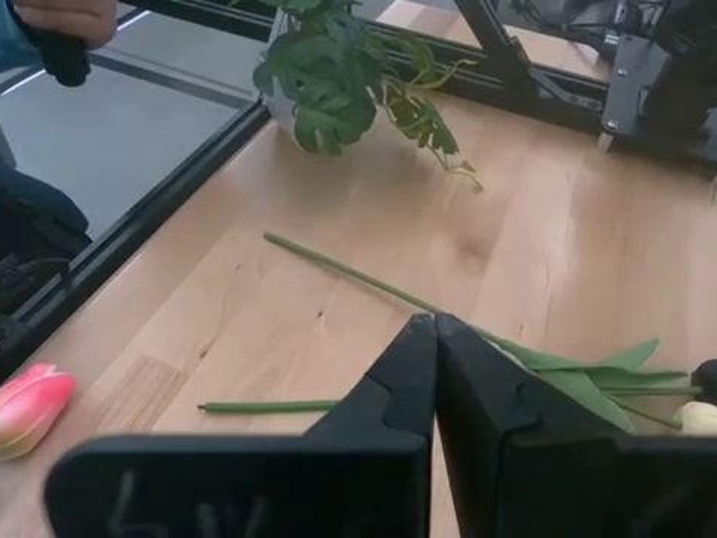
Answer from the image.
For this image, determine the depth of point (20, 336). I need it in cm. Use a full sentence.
Measured from the camera, point (20, 336) is 29.4cm away.

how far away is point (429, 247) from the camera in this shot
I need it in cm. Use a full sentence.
The distance between the lens and point (429, 247) is 35.8cm.

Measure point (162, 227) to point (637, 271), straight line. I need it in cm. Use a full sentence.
The direct distance between point (162, 227) and point (637, 271) works out to 35.4cm.

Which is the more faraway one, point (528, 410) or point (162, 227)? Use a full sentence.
Of point (528, 410) and point (162, 227), the one sitting further away is point (162, 227).

